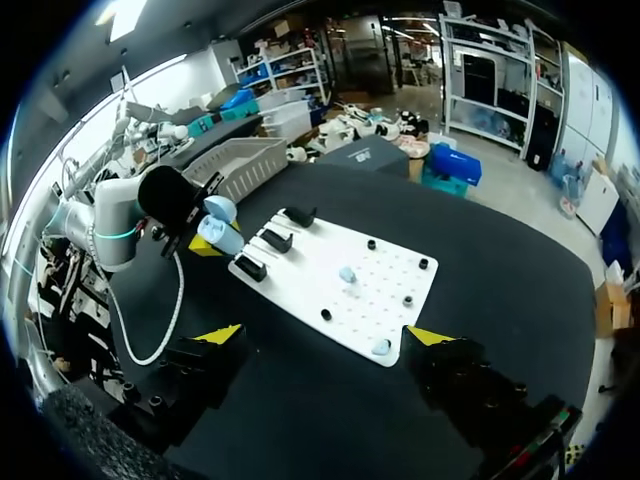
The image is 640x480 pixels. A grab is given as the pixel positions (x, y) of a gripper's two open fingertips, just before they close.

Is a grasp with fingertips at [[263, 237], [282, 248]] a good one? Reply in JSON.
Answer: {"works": false, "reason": "finger_hits_object"}

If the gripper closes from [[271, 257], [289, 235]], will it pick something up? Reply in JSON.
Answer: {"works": true}

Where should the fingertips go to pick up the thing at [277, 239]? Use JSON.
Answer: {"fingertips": [[261, 258], [287, 229]]}

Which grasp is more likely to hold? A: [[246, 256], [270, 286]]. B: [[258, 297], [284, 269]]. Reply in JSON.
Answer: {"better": "A", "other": "slips"}

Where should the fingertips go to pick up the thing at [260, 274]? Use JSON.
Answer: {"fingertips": [[239, 284], [262, 257]]}

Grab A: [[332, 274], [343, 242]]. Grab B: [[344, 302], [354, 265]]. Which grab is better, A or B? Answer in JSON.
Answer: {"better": "B", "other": "misses"}

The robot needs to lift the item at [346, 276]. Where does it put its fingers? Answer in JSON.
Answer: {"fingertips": [[333, 286], [362, 279]]}

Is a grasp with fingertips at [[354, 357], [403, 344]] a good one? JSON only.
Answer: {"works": true}

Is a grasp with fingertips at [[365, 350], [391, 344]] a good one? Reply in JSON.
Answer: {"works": true}

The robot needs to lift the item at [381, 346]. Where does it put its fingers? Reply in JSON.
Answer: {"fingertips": [[363, 349], [397, 354]]}

